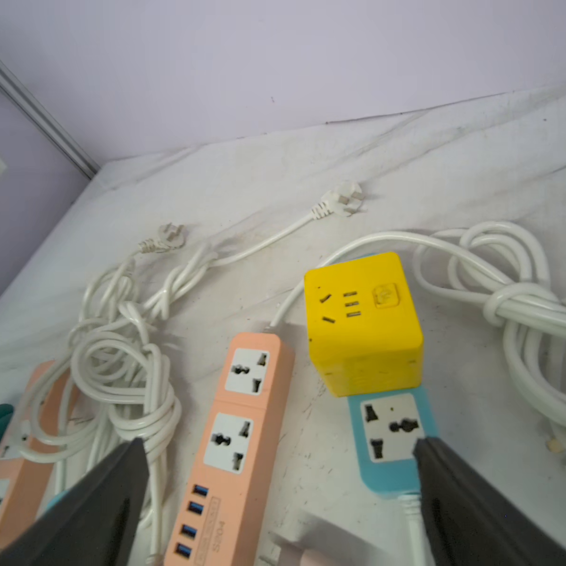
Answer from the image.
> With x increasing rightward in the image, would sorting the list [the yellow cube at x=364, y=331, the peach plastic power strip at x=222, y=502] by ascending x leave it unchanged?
No
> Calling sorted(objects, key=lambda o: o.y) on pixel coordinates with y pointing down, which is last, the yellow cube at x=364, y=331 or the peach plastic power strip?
The peach plastic power strip
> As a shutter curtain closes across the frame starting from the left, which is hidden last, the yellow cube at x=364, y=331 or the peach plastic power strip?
The yellow cube
